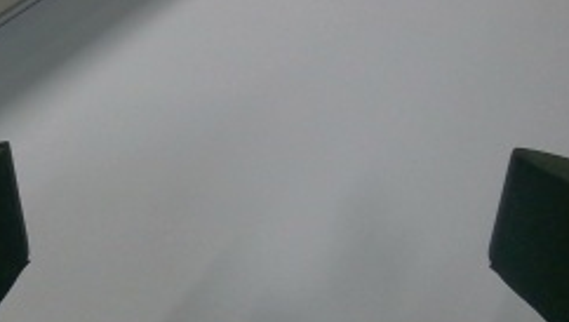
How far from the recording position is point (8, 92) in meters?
0.183

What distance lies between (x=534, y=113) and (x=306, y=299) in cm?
10.3

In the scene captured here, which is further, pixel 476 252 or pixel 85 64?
pixel 85 64

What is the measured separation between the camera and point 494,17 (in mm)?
212

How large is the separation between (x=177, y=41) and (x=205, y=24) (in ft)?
0.047

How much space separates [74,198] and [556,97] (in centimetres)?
16.6

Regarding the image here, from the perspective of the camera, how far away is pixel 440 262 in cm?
14.8

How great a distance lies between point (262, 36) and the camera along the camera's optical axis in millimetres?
204

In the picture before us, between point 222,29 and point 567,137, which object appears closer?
point 567,137

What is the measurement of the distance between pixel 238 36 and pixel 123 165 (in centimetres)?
7.3

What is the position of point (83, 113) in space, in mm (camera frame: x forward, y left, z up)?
(178, 73, 17)

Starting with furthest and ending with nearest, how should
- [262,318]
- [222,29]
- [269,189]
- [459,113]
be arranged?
[222,29] > [459,113] > [269,189] > [262,318]

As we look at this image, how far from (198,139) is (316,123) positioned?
4.0 cm

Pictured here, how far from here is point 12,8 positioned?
204 mm

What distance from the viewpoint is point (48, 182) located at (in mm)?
160

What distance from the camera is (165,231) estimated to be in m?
0.150

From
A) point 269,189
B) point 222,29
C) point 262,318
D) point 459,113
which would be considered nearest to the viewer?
point 262,318

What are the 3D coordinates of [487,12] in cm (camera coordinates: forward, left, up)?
(21.4, -7.9, 5.8)

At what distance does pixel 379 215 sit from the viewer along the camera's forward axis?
156 mm

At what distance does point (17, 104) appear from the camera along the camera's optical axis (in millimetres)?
180

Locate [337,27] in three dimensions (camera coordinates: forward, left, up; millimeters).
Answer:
(208, -20, 53)

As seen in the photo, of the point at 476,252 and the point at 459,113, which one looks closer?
the point at 476,252

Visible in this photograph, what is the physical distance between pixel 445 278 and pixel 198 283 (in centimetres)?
6.8
